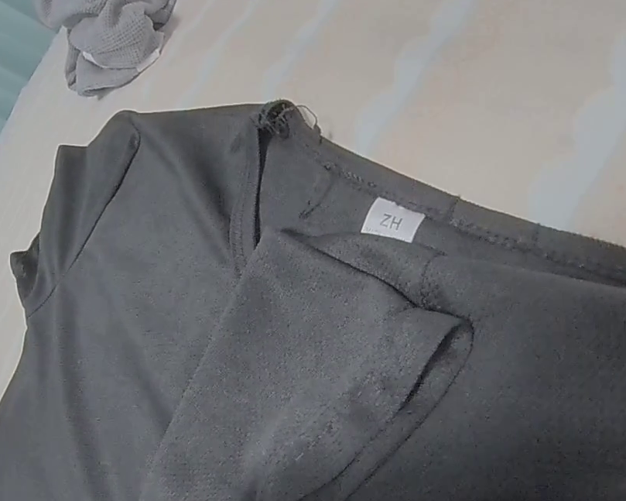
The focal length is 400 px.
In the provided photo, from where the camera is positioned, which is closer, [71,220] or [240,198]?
[240,198]

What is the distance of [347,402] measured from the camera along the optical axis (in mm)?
105

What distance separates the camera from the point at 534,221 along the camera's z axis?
0.366ft

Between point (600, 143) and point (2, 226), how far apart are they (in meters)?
0.651

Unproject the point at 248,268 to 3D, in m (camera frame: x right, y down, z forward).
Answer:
(-0.024, 0.006, 0.147)

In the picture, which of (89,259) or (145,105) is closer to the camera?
(89,259)

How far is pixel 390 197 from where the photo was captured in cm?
14.0

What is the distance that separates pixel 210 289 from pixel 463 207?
4.21 inches

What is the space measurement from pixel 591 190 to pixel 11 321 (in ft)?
1.462

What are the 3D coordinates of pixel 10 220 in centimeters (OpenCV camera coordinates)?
(-40.4, -5.9, 46.0)

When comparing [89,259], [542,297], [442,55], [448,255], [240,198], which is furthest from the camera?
[89,259]

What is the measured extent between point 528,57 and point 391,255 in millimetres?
90

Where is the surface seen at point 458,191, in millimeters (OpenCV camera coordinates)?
(47, -20, 129)

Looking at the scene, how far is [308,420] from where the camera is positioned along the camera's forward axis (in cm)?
10.9

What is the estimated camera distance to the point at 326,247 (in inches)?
5.54

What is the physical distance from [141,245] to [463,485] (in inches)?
7.82

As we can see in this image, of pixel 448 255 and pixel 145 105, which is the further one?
pixel 145 105

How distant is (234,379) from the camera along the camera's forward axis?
0.428 feet

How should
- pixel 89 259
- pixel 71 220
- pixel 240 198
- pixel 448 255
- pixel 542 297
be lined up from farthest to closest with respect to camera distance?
pixel 71 220
pixel 89 259
pixel 240 198
pixel 448 255
pixel 542 297

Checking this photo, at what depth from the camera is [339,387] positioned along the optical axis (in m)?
0.109

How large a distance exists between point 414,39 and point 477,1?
32mm

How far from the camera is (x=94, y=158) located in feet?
0.982

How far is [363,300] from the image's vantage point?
0.395 ft
